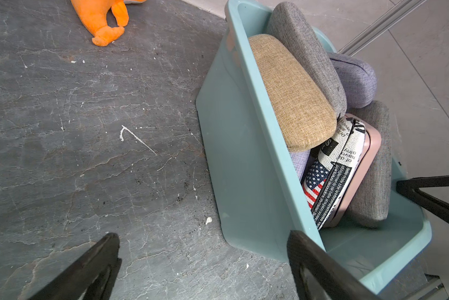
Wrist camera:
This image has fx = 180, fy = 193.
pointing at the orange toy located at (93, 2): required horizontal and vertical move
In millimeters, please. Digits only. Count right and down as positive. -> [-188, -149]
what's the forward distance to the orange toy located at (93, 2) from the fingertips along the gripper's pointing direction
In millimeters, please. Digits only. -> 309
